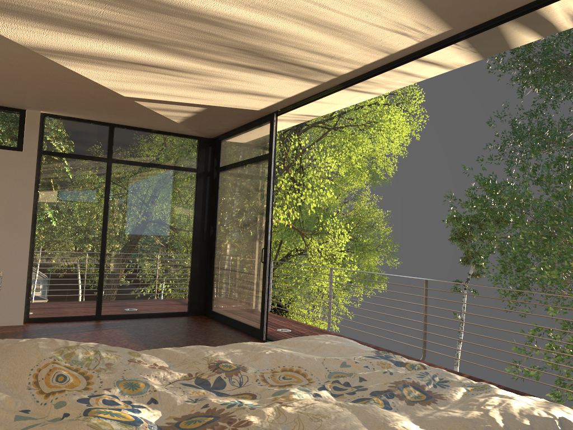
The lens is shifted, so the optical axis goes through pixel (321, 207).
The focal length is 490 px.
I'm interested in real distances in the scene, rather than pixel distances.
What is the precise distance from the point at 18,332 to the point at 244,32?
4319 millimetres

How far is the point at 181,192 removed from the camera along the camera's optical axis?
22.2 feet

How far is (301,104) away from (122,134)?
271 cm

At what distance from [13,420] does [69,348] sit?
1.44 ft

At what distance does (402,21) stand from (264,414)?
240 centimetres

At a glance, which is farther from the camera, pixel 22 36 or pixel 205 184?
pixel 205 184

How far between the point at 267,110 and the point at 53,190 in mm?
2834

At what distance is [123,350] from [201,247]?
16.7 feet

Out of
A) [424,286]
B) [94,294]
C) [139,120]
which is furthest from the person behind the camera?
[94,294]

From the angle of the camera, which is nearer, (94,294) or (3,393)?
(3,393)

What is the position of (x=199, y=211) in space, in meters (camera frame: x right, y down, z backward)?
(-1.70, 0.06, -6.90)

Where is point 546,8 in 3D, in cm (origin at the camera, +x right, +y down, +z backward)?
(134, -118, -293)

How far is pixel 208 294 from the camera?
6855 mm

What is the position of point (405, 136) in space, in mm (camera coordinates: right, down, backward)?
(2383, -1983, -13877)

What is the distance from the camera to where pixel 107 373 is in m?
1.53

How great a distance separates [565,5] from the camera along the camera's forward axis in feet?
9.53

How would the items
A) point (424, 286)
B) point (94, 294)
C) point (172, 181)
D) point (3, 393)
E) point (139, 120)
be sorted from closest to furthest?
point (3, 393) < point (424, 286) < point (139, 120) < point (94, 294) < point (172, 181)

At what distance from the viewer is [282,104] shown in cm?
510

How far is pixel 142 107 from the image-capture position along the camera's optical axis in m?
4.67

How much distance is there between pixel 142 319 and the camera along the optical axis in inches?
248

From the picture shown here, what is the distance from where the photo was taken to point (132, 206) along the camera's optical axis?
6.43m

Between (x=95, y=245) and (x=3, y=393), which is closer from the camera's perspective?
(x=3, y=393)

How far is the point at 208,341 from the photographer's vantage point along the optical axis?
519 cm
